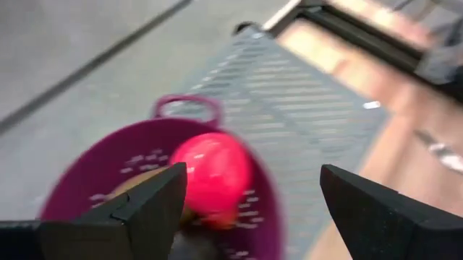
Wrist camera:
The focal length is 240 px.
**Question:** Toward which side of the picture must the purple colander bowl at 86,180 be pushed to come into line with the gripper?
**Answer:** right

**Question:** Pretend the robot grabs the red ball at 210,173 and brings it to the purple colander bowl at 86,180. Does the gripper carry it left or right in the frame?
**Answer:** left

